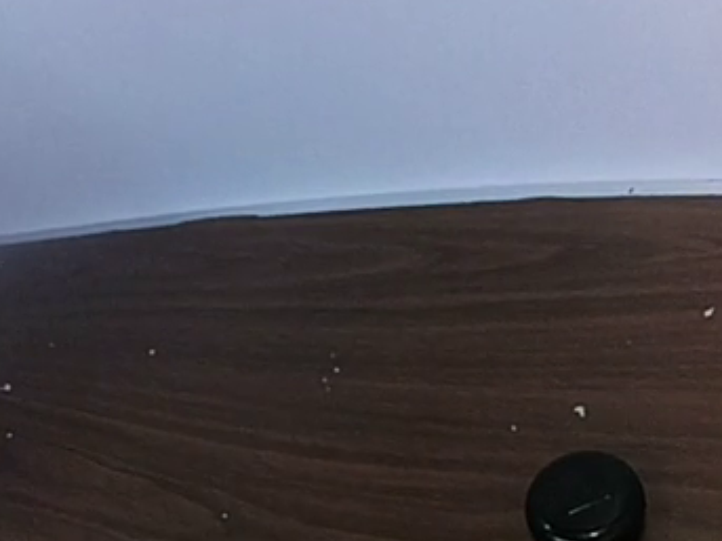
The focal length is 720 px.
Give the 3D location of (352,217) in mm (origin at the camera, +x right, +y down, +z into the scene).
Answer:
(-6, -36, 494)

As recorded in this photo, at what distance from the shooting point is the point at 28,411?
463mm

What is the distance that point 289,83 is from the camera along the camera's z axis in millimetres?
481

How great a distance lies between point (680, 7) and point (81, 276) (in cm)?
49.0

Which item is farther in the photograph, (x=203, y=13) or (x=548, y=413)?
(x=203, y=13)

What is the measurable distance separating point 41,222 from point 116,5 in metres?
0.291

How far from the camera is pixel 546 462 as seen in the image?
30.2cm

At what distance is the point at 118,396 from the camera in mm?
437

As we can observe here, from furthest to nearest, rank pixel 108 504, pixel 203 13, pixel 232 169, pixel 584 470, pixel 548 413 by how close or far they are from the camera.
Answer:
pixel 232 169
pixel 203 13
pixel 108 504
pixel 548 413
pixel 584 470

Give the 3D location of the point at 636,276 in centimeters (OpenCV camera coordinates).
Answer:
(14.8, 0.2, 36.7)

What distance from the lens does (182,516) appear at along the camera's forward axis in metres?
0.348

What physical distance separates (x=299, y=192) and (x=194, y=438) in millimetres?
223

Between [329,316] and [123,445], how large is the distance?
0.147 metres

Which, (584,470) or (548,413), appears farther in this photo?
(548,413)

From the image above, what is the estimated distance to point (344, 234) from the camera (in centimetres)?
48.2

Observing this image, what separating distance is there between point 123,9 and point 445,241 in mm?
288

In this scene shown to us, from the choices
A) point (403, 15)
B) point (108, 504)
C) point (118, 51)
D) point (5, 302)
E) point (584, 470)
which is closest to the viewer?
point (584, 470)

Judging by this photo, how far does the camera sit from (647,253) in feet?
1.236

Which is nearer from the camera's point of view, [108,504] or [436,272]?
[108,504]

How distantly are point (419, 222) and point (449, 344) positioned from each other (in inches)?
4.46

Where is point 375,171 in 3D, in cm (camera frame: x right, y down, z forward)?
(1.0, -7.0, 50.5)

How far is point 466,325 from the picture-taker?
38.1cm

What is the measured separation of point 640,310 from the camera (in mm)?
348
